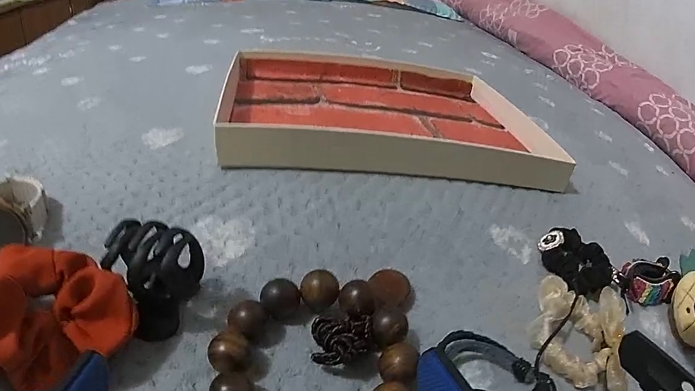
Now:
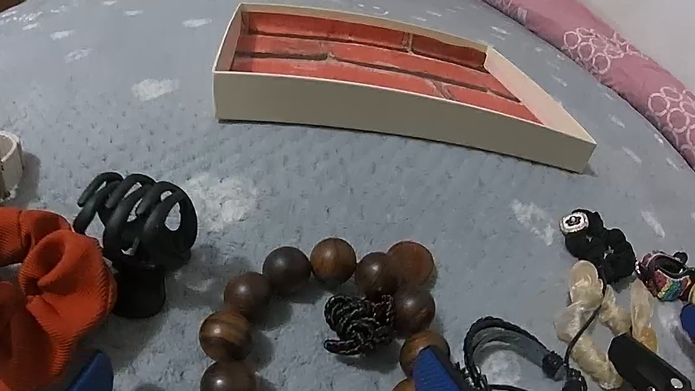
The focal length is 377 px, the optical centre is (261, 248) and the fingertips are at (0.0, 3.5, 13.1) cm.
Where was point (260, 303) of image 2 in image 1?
[258, 325]
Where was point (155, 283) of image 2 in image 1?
[170, 311]
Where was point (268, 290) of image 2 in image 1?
[264, 314]
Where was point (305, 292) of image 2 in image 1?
[297, 315]
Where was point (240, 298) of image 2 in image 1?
[241, 321]
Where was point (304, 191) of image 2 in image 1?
[297, 229]
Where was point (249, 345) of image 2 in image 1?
[249, 358]
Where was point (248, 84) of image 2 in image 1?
[246, 135]
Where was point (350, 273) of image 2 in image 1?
[334, 299]
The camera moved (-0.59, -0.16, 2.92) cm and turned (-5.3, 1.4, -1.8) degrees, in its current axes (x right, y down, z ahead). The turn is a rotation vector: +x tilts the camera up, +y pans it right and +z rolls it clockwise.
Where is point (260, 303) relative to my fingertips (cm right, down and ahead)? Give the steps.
In image 1: (258, 325)
Lens distortion: small
With the camera's turn undone = (258, 325) rotated by (5.3, -1.4, 1.8) degrees = (247, 289)
Parallax in y = 289 − 303 = -14 px
Pixels from centre = 289 − 248 = 41 px
Depth = (focal length × move down − pixels from centre × move ahead) / parallax = (377 × (-0.16) − 41 × 2.92) / (-14) = (-60.32 − 119.72) / (-14) = -180.04 / (-14) = 12.9 cm
Right of the camera = (x − centre x) × depth / focal length = (260 − 261) × 12.9 / 377 = 0.0 cm
Down from the camera = (y − centre y) × depth / focal length = (303 − 248) × 12.9 / 377 = 1.9 cm
From the fingertips = (right, down, depth) − fingertips = (0.0, 1.9, 12.9) − (0.0, 3.5, 13.1) = (0.0, -1.6, -0.2) cm
Between the fingers? maybe
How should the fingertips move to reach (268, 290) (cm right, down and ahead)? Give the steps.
In image 1: (264, 314)
Lens distortion: small
With the camera's turn undone = (264, 314) rotated by (5.3, -1.4, 1.8) degrees = (253, 278)
Parallax in x = 253 − 268 = -15 px
Pixels from centre = 253 − 261 = -8 px
Depth = (focal length × move right − pixels from centre × move ahead) / parallax = (377 × (-0.59) − (-8) × 2.92) / (-15) = (-222.43 − (-23.36)) / (-15) = -199.07 / (-15) = 13.3 cm
Right of the camera = (x − centre x) × depth / focal length = (268 − 261) × 13.3 / 377 = 0.2 cm
Down from the camera = (y − centre y) × depth / focal length = (290 − 248) × 13.3 / 377 = 1.5 cm
From the fingertips = (right, down, depth) − fingertips = (0.2, 1.5, 13.3) − (0.0, 3.5, 13.1) = (0.2, -2.0, 0.2) cm
Between the fingers? no
